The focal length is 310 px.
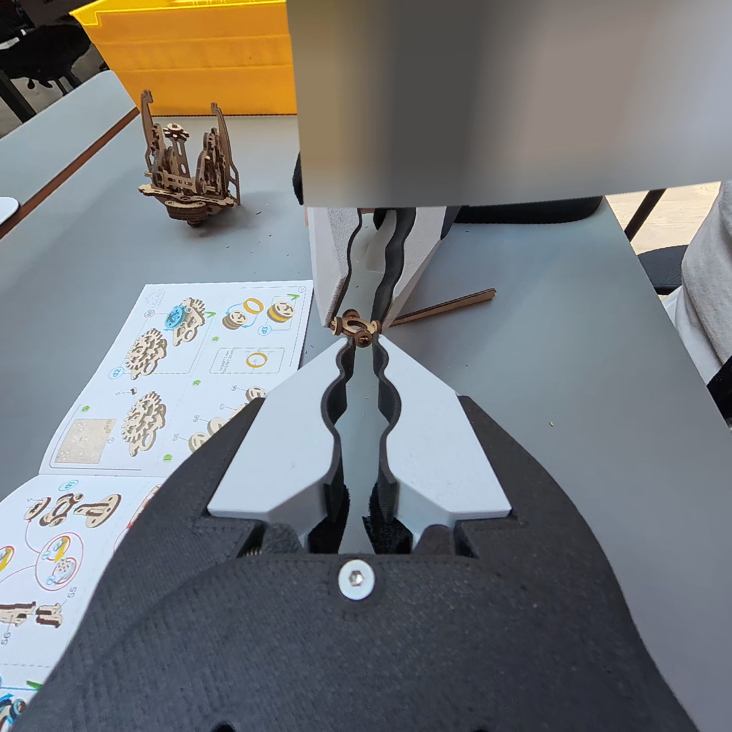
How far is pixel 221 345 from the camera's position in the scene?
21.8 centimetres

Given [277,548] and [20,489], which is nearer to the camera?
[277,548]

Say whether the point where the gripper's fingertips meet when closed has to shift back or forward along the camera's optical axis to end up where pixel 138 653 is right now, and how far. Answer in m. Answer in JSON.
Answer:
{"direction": "back", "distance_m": 0.110}

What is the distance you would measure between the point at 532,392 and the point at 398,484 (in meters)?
0.150

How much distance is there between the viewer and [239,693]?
4.0 centimetres

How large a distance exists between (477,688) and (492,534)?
25 millimetres

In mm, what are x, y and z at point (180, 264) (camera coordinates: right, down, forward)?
(-162, -89, 268)

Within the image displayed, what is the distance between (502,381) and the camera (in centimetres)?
19.1

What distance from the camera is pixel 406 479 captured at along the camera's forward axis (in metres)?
0.070

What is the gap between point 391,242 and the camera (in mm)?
165

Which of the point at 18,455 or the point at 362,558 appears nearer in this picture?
the point at 362,558

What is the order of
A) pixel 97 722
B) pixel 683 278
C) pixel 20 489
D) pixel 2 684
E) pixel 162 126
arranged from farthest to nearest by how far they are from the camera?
pixel 162 126 > pixel 683 278 > pixel 20 489 > pixel 2 684 > pixel 97 722

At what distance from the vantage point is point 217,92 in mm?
405

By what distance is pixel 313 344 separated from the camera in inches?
8.48

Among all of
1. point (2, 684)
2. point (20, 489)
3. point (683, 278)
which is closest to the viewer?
point (2, 684)

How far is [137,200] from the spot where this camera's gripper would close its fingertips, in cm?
34.1

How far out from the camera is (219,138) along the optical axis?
0.265 m

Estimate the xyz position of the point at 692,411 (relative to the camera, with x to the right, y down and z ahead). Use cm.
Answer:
(18.5, 2.6, 17.4)

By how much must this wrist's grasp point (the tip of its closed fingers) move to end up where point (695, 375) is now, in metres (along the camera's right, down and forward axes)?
(0.199, 0.020, 0.032)

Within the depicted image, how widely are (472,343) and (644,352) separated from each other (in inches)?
4.18

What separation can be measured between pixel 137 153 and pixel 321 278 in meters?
0.422

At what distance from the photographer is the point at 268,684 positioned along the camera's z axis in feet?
0.132

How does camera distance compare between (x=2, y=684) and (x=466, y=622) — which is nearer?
(x=466, y=622)

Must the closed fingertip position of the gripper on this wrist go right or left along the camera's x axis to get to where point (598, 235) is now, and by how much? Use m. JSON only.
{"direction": "right", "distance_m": 0.194}

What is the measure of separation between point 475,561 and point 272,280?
24.3 centimetres

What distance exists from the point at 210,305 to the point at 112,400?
0.298 ft

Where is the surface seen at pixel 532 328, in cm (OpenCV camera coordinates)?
(11.5, -2.6, 21.1)
